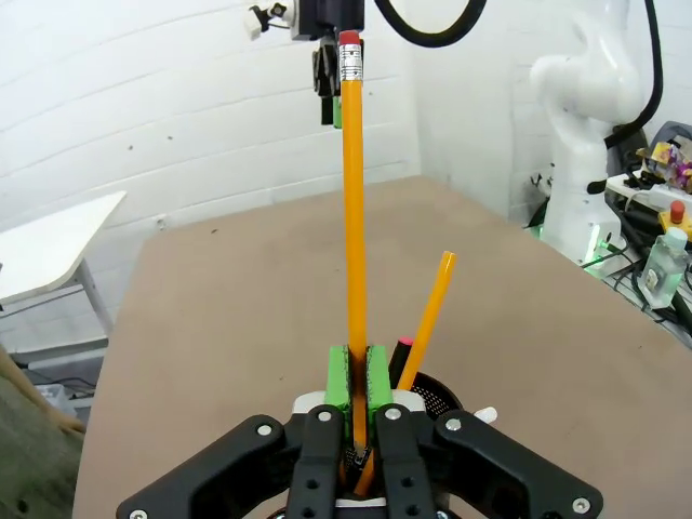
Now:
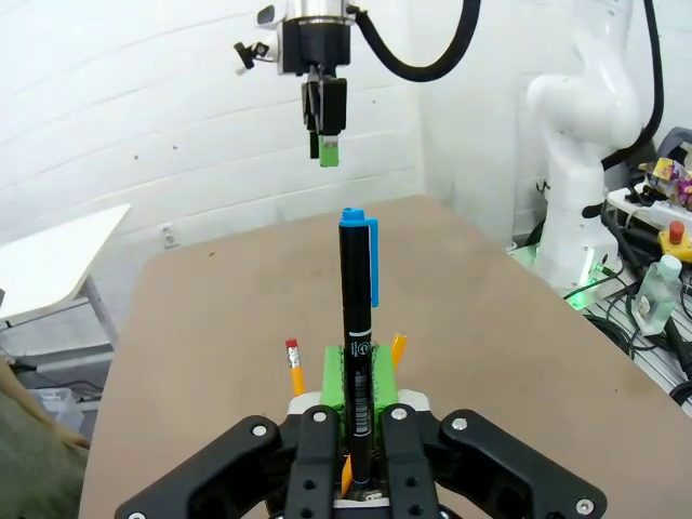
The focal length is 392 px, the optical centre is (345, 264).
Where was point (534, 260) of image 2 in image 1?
[539, 239]
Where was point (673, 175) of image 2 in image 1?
[671, 159]
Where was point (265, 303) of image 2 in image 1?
[274, 272]
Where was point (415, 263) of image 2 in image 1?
[427, 233]
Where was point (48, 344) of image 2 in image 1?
[39, 340]
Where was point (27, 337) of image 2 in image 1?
[19, 334]
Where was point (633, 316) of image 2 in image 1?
[640, 291]
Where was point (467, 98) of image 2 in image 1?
[463, 91]
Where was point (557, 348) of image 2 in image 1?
[578, 308]
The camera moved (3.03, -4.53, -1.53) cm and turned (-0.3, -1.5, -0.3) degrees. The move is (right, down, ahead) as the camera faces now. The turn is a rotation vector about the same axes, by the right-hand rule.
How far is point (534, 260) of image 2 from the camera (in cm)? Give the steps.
Match in image 1: (539, 239)
Lens distortion: too large to triangulate
Depth ≈ 77.1 cm
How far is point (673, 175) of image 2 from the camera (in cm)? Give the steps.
Match in image 1: (671, 159)
Lens distortion: too large to triangulate
Depth ≈ 70.7 cm
